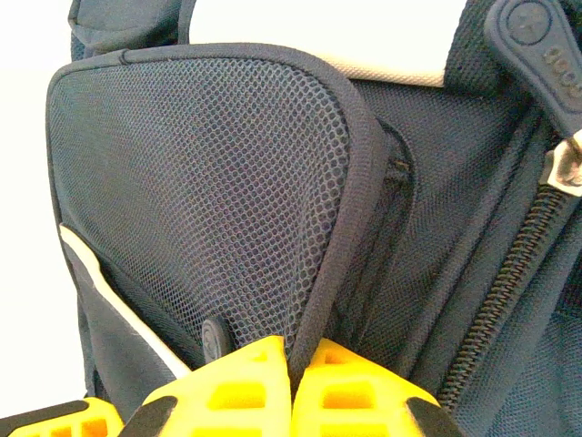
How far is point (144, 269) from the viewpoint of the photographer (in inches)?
5.38

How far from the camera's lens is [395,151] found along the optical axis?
0.098 meters

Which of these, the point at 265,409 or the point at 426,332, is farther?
the point at 426,332

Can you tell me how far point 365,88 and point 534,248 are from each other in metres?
0.060

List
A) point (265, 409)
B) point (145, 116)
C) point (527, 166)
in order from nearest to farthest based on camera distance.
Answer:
point (265, 409)
point (527, 166)
point (145, 116)

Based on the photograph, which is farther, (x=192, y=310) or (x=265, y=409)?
(x=192, y=310)

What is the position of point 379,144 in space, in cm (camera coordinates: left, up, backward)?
(-2.1, 1.8, -8.4)

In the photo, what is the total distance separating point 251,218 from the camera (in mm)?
100

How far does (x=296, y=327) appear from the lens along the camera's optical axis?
0.273ft

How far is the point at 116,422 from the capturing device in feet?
0.530

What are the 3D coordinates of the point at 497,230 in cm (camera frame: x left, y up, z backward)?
(-5.3, -0.2, -9.1)

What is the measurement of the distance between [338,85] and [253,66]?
2.7 cm

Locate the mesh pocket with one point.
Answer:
(210, 191)

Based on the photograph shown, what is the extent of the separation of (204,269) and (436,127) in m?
0.079

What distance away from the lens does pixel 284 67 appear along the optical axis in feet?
0.300

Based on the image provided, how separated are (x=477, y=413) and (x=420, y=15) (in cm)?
10.5

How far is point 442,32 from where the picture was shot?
0.288 feet

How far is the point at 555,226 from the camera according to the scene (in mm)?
85
